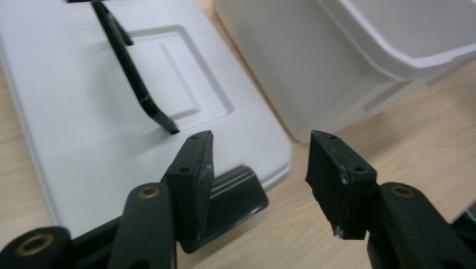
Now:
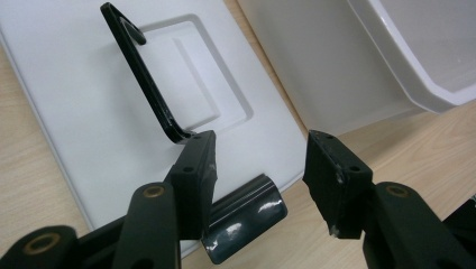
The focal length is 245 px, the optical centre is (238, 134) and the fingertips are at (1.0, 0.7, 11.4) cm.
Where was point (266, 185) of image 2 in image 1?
[245, 173]
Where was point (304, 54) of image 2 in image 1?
[282, 54]
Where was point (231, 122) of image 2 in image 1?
[212, 117]
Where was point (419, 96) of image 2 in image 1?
[383, 62]
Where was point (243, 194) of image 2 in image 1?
[219, 181]
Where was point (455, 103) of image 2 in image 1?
[418, 66]
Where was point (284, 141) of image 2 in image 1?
[266, 136]
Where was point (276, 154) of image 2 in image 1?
[258, 147]
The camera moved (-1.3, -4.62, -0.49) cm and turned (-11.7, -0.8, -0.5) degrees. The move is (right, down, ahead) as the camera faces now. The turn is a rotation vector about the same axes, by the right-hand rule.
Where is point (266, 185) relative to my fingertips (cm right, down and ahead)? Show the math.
In image 1: (245, 173)
Lens distortion: small
Without the rotation = (245, 173) rotated by (11.7, 0.8, 0.5) degrees = (248, 123)
Disparity in y = 123 − 185 = -62 px
Pixels from centre = 123 − 134 = -11 px
Depth = (focal length × move down − pixels from centre × move ahead) / disparity = (245 × (-4.62) − (-11) × (-0.49)) / (-62) = (-1131.9 − 5.39) / (-62) = -1137.29 / (-62) = 18.3 cm
Right of the camera = (x − centre x) × depth / focal length = (266 − 238) × 18.3 / 245 = 2.1 cm
Down from the camera = (y − centre y) × depth / focal length = (185 − 134) × 18.3 / 245 = 3.8 cm
Offset = (right, down, depth) − fingertips = (2.1, 3.8, 18.3) − (1.0, 0.7, 11.4) = (1.1, 3.1, 6.9) cm
Between the fingers? no
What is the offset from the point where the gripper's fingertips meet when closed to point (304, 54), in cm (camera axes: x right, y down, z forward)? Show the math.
In image 1: (282, 54)
Lens distortion: small
Without the rotation = (282, 54) rotated by (11.7, 0.8, 0.5) degrees = (291, -6)
Disparity in y = -6 − 54 = -60 px
Pixels from centre = -6 − 134 = -140 px
Depth = (focal length × move down − pixels from centre × move ahead) / disparity = (245 × (-4.62) − (-140) × (-0.49)) / (-60) = (-1131.9 − 68.6) / (-60) = -1200.5 / (-60) = 20.0 cm
Right of the camera = (x − centre x) × depth / focal length = (304 − 238) × 20.0 / 245 = 5.4 cm
Down from the camera = (y − centre y) × depth / focal length = (54 − 134) × 20.0 / 245 = -6.5 cm
Offset = (right, down, depth) − fingertips = (5.4, -6.5, 20.0) − (1.0, 0.7, 11.4) = (4.4, -7.2, 8.6) cm
Between the fingers? no
